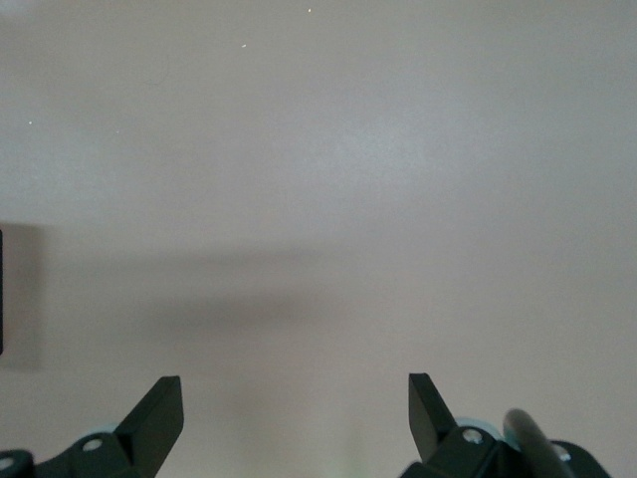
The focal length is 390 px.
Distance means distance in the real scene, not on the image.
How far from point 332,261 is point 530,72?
16.68 inches

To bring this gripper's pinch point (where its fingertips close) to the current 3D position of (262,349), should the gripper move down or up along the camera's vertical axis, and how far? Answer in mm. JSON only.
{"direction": "down", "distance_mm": 122}

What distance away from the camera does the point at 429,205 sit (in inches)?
24.19

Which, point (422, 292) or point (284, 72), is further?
point (422, 292)

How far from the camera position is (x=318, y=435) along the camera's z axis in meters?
0.66

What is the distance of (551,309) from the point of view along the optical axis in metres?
0.63

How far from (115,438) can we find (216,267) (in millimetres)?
537

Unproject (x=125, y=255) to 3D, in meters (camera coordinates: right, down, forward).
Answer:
(-0.320, 0.024, 0.628)

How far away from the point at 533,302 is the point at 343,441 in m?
0.40

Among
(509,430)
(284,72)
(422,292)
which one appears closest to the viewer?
(509,430)

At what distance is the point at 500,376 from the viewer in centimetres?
64.6

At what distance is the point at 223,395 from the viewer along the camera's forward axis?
65.4cm

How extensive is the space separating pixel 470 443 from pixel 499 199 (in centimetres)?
57.8

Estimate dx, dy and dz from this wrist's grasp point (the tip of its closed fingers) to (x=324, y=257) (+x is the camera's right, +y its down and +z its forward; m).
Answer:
(0.017, -0.032, 0.462)

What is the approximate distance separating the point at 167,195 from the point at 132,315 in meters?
0.21

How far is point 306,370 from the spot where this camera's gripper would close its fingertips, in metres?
0.51

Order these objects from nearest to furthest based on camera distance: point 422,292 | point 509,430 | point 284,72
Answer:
1. point 509,430
2. point 284,72
3. point 422,292

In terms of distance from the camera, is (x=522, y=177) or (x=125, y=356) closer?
(x=522, y=177)

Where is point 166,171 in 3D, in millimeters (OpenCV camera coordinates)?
(-246, -110, 612)

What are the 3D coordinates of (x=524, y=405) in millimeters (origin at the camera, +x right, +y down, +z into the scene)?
(346, 282, 651)

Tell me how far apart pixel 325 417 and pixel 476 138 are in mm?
522

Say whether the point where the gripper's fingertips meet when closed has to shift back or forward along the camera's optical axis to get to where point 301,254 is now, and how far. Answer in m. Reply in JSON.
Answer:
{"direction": "forward", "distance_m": 0.461}

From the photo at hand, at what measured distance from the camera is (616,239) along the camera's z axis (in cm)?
61.7

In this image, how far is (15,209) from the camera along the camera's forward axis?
62.1cm

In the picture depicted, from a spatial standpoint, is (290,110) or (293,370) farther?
(293,370)

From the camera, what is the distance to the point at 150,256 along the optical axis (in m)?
0.63

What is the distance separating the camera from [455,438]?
0.11 m
